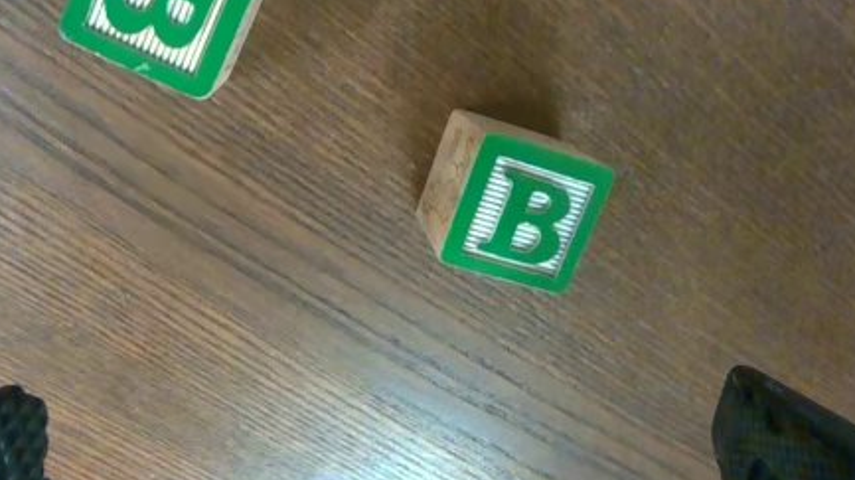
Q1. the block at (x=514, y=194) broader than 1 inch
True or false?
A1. true

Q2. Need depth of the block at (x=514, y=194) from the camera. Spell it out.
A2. five inches

